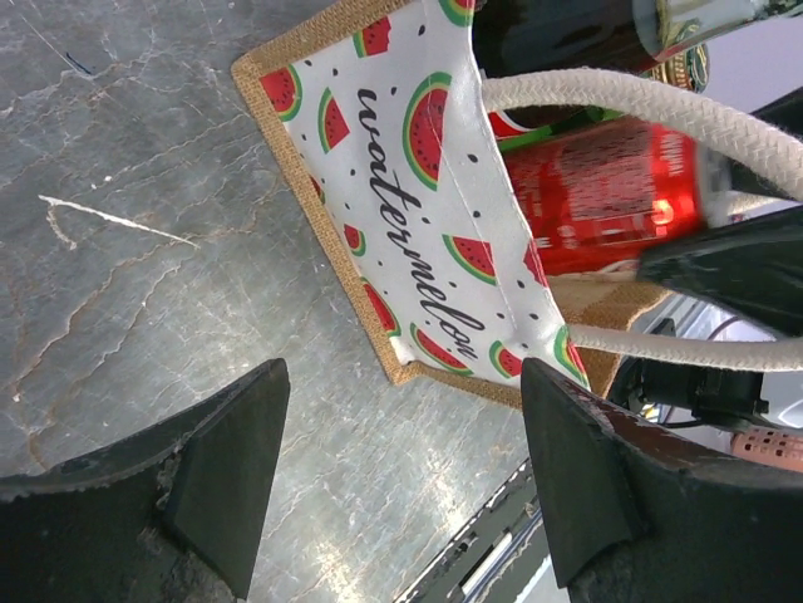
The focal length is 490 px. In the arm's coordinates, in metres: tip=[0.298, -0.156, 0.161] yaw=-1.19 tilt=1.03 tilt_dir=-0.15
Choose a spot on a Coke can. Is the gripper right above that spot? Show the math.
Coke can: pixel (590, 189)
Where the gripper would land: (222, 328)
Gap right in the picture: about 0.088 m
Gap up in the picture: about 0.061 m
Picture right, in the arm's axes = (cos(yaw), sin(yaw)) = (cos(-1.19), sin(-1.19)) = (0.372, -0.928)
Picture up, in the arm's axes = (-sin(yaw), cos(yaw)) = (0.928, 0.372)
Move = gap right * picture right + gap up * picture up = 0.088 * (0.372, -0.928) + 0.061 * (0.928, 0.372) = (0.089, -0.059) m
Goal = tip + move = (0.298, -0.156) + (0.089, -0.059) = (0.387, -0.215) m
Length of the move = sqrt(0.089^2 + (-0.059)^2) = 0.107 m
Lined up (within 0.02 m)? 0.107 >= 0.02, so no
